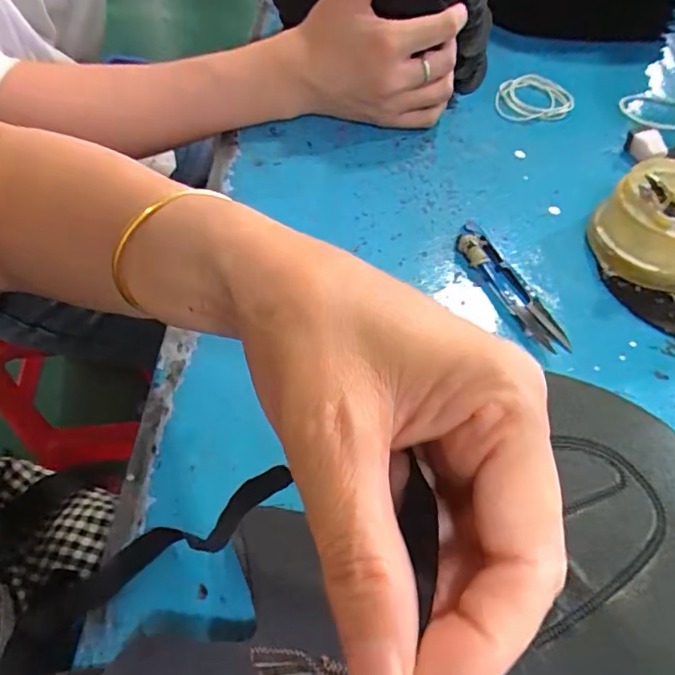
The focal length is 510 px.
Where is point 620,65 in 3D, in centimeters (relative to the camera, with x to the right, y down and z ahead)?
(28.6, -27.6, 51.4)

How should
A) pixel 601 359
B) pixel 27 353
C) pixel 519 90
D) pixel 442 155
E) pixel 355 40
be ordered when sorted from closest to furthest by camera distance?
1. pixel 601 359
2. pixel 355 40
3. pixel 442 155
4. pixel 519 90
5. pixel 27 353

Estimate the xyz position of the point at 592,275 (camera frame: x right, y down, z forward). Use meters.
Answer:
(0.168, -0.041, 0.334)

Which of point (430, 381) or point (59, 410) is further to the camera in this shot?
point (59, 410)

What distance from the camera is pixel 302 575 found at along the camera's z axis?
0.213 m

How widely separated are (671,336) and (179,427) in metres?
0.289

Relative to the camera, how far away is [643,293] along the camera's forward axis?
0.322 m

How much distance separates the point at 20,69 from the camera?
380mm

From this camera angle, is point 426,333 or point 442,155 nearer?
point 426,333

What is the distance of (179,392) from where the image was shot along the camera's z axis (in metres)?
0.278

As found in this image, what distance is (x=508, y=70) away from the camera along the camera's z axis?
49.5 cm

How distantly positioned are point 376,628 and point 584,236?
0.332m

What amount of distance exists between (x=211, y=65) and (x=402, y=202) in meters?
0.171

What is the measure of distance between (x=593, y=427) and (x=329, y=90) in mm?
306

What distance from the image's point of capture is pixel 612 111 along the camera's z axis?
0.465 m

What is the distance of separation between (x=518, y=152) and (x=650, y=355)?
0.657 ft

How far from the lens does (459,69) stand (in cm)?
45.8

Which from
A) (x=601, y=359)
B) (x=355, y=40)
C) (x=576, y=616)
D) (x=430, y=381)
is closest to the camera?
(x=430, y=381)

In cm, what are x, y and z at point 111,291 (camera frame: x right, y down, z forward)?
(-11.2, -2.3, 25.1)

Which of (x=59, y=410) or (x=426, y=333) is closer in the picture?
(x=426, y=333)

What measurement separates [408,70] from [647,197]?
0.637 ft

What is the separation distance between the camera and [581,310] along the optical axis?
0.315m

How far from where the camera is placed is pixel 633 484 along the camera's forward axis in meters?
0.247
